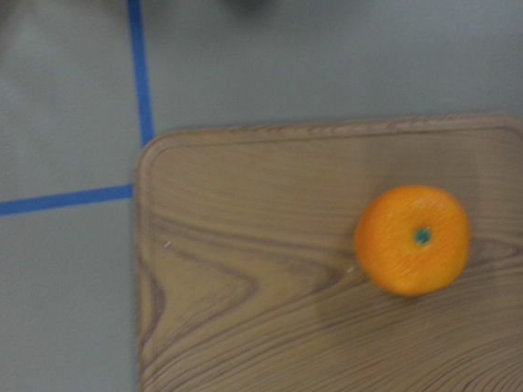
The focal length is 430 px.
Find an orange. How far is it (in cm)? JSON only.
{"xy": [412, 239], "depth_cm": 25.7}
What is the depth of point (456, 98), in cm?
33.1
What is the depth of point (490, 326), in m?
0.306
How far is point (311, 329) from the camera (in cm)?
30.1
